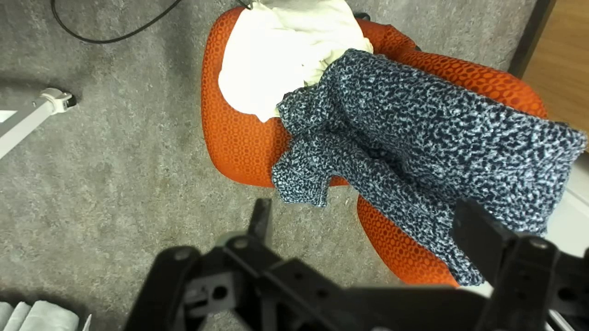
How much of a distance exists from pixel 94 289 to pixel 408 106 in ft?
6.301

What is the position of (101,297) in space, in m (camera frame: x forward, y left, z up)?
(1.837, 1.056, -0.716)

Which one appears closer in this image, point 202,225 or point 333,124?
point 333,124

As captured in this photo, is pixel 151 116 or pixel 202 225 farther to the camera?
pixel 202 225

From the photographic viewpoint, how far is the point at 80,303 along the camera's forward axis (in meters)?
1.839

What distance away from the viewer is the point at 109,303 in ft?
6.132

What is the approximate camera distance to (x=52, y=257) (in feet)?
5.373

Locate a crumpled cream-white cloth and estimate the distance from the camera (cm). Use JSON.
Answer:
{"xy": [276, 60], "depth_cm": 76.1}

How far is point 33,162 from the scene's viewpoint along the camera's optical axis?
1.358 metres

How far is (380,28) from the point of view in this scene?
82.6 cm

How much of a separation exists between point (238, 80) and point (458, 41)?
3.233 ft

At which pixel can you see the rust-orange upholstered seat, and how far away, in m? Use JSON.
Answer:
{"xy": [244, 151], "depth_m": 0.974}

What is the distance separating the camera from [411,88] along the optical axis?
56.4cm

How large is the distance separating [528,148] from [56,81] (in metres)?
1.421

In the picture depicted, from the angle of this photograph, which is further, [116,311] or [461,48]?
[116,311]

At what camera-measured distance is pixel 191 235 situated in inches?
68.62

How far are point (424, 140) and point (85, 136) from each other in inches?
51.24

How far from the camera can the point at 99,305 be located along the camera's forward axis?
186.4cm

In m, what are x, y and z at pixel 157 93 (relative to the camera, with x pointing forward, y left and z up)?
(1.286, 0.524, 0.279)
